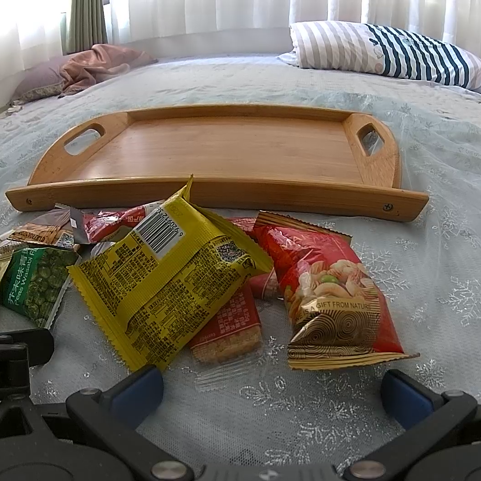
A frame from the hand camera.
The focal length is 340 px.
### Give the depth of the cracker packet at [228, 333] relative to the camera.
0.155 metres

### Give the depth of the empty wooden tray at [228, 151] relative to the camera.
0.324 metres

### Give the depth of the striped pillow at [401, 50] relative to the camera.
0.990 metres

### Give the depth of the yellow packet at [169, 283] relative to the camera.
0.154 metres

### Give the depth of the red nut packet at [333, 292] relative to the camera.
0.136 metres

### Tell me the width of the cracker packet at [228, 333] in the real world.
0.024 metres

